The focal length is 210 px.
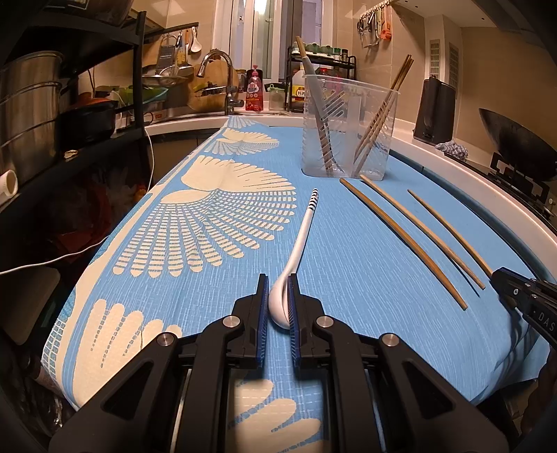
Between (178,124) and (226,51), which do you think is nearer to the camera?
(178,124)

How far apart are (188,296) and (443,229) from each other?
0.888ft

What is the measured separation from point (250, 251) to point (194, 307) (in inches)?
2.57

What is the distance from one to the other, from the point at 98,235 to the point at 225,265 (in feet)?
2.02

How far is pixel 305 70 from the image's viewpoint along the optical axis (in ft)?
0.80

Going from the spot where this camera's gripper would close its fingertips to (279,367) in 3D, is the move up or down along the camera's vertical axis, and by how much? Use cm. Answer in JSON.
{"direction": "down", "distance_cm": 3.3}

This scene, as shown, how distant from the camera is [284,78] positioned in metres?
1.12

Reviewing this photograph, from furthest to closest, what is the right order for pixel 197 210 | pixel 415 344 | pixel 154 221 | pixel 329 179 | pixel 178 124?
pixel 178 124
pixel 329 179
pixel 197 210
pixel 154 221
pixel 415 344

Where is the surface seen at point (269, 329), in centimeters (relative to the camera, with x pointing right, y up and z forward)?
(-0.5, -5.7, 10.9)

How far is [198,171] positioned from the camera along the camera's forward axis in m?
0.29

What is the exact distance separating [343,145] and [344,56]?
3.701 ft

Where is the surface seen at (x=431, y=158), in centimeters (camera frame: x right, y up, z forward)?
(33.3, 14.8, 36.4)

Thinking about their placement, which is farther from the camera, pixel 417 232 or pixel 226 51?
pixel 226 51

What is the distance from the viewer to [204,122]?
669mm

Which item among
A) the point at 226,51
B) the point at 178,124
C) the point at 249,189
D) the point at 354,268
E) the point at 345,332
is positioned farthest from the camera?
the point at 226,51

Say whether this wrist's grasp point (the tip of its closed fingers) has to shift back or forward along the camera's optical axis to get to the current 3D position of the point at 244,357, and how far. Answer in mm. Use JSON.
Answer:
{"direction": "back", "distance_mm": 65}

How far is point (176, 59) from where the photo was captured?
886 mm

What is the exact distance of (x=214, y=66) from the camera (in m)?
0.88

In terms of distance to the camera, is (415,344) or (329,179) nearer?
(415,344)

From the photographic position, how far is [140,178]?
71.4cm

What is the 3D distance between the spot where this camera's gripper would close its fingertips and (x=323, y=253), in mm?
53

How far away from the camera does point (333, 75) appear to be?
996 millimetres

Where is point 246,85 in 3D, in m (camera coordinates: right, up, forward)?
(-0.186, 0.820, 1.042)

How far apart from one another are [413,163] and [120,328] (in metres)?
0.58

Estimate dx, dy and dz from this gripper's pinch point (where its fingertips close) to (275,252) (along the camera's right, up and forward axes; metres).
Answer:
(-0.002, 0.015, 0.036)

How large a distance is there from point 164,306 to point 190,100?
4.160ft

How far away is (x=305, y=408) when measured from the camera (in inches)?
2.71
